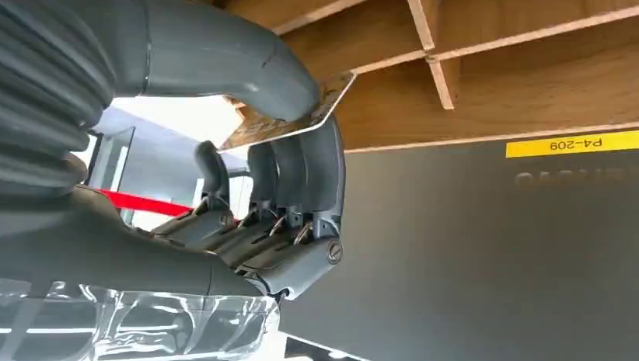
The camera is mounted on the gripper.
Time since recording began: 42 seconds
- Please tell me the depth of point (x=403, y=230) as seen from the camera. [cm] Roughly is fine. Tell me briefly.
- About 20 cm.
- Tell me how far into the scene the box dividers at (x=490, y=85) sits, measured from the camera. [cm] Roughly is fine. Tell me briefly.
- I'd estimate 12 cm.
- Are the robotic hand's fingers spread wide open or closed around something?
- The fingers are closed around a thin card.
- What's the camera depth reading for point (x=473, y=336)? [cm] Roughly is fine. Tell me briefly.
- Around 16 cm.
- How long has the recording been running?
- 42 seconds
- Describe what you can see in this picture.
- A dark grey robotic hand holds a thin brownish card beside a wooden divider grid and a dark grey surface with a yellow label.
